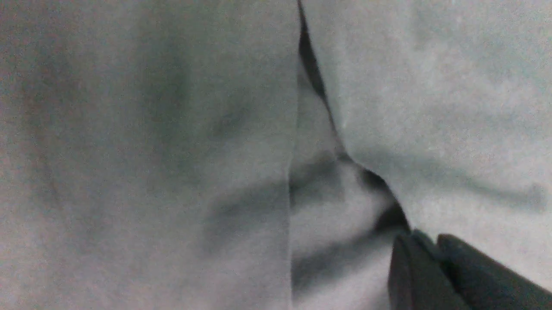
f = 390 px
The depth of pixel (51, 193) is 13.3 cm.
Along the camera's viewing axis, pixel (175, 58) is 13.9 cm out.
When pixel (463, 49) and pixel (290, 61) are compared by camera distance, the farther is pixel (463, 49).
